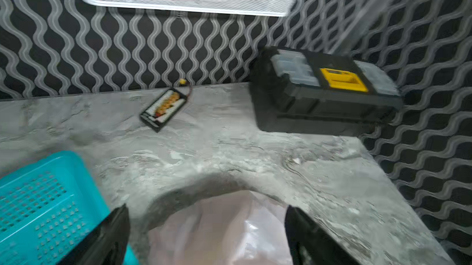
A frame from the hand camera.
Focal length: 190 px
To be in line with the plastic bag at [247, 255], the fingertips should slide 5.4 centimetres right.
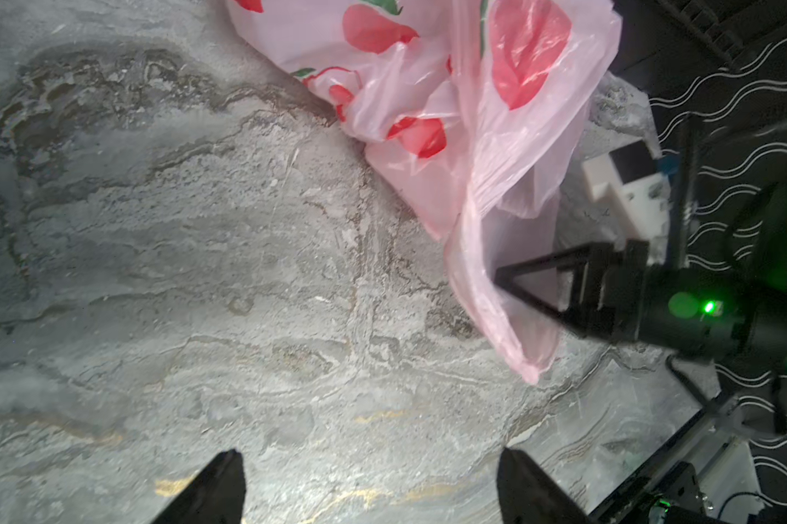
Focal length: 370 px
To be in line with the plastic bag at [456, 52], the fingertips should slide 4.5 centimetres right.
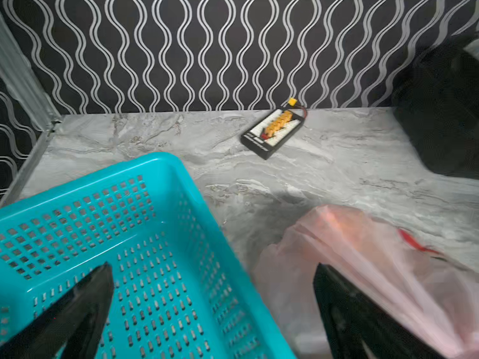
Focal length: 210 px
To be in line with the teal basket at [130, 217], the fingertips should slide 11.5 centimetres left.
